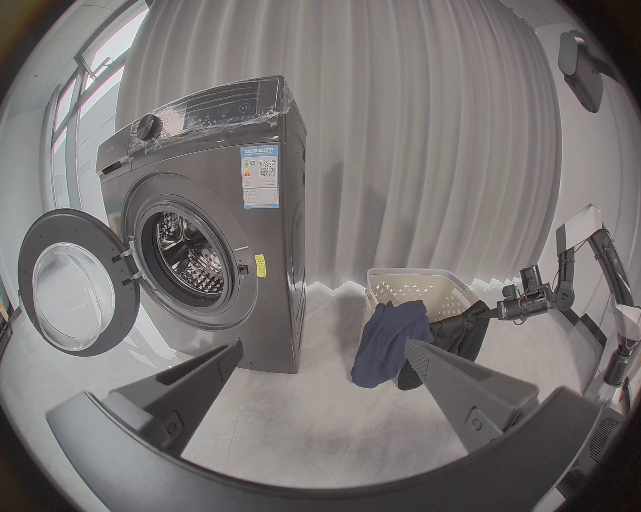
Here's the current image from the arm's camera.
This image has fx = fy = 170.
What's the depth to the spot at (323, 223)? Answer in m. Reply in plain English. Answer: The camera sees the spot at (323, 223) at a depth of 0.913m.
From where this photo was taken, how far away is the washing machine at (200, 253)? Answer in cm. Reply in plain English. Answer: The washing machine at (200, 253) appears at a camera distance of 68.7cm.
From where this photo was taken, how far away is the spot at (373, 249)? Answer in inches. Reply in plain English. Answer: In this image, the depth of the spot at (373, 249) is roughly 36.8in.
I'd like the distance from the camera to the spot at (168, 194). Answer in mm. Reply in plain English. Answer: The depth of the spot at (168, 194) is 293mm.
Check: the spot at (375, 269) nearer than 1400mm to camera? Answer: yes
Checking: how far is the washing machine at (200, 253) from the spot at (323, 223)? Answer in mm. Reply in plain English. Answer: Taking depth into account, the washing machine at (200, 253) and the spot at (323, 223) are 623mm apart.
